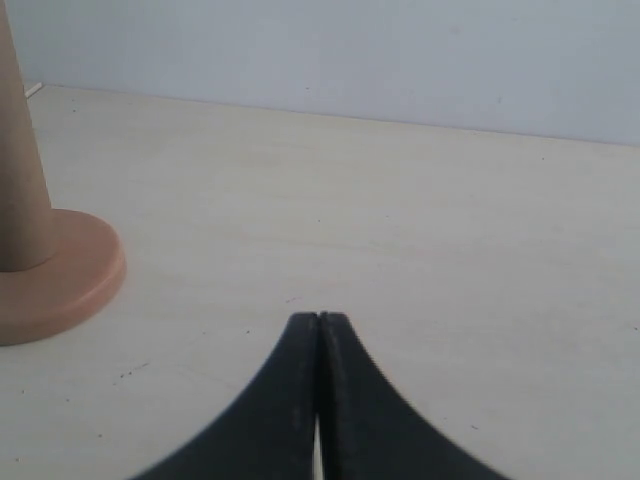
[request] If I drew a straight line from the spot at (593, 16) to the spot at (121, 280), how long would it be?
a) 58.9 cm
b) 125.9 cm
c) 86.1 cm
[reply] a
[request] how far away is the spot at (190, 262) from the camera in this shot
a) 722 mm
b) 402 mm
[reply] b
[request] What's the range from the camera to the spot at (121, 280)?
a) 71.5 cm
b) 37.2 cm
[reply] b
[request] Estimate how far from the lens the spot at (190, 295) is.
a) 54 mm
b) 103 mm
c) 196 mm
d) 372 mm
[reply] d
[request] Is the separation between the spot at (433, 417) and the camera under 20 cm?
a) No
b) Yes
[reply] a
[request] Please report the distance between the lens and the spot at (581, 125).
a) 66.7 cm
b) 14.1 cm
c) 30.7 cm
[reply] a
